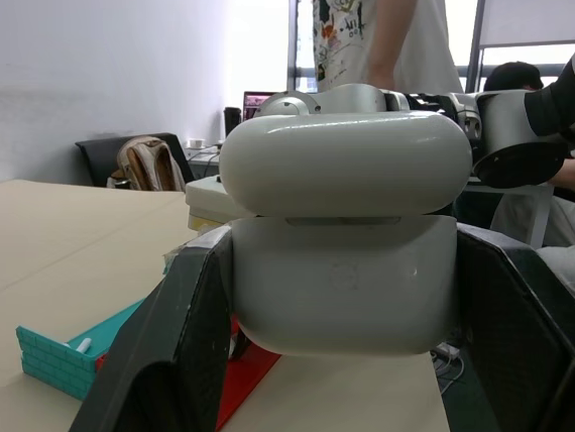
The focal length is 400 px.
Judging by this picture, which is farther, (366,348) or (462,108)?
(462,108)

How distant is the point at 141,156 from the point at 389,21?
28.84 inches

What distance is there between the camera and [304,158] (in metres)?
0.076

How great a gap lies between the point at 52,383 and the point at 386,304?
0.875 feet

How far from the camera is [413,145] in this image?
74mm

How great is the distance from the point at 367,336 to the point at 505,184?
1.002 ft

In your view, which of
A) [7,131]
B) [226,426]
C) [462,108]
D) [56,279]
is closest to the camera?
[226,426]

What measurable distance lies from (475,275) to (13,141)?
43.54 inches

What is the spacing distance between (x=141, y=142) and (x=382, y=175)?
119.9 cm

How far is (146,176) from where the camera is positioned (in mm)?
1122

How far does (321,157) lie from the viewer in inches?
2.97

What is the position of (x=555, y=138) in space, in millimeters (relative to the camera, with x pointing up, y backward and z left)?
(59, -295, -204)

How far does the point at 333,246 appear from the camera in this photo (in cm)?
8.6

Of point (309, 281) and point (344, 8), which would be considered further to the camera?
point (344, 8)

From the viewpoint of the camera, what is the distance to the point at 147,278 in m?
0.434

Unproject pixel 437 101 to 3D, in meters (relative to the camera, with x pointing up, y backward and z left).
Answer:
(0.092, -0.314, -0.119)

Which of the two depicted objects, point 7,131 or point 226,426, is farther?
point 7,131

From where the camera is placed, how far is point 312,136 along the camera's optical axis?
77 mm

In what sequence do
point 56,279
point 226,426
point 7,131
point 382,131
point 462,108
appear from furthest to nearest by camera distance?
1. point 7,131
2. point 56,279
3. point 462,108
4. point 226,426
5. point 382,131

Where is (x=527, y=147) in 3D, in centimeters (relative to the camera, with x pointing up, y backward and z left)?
(5.3, -30.0, -18.4)

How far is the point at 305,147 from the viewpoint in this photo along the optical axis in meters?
0.076

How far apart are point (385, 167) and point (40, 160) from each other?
114.4 cm

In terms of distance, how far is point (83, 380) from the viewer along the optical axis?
243 mm
